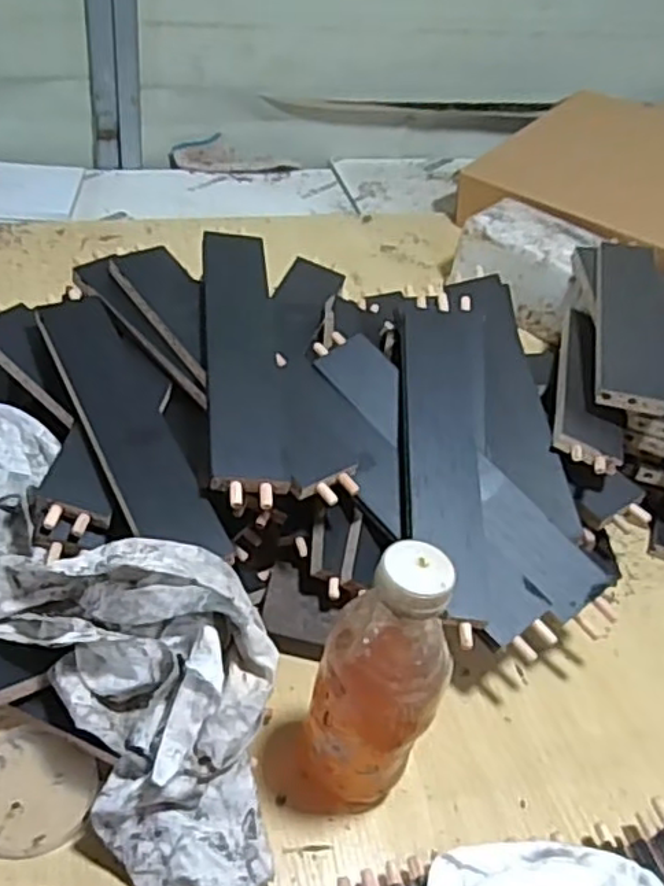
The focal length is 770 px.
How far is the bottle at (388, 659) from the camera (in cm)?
45.5
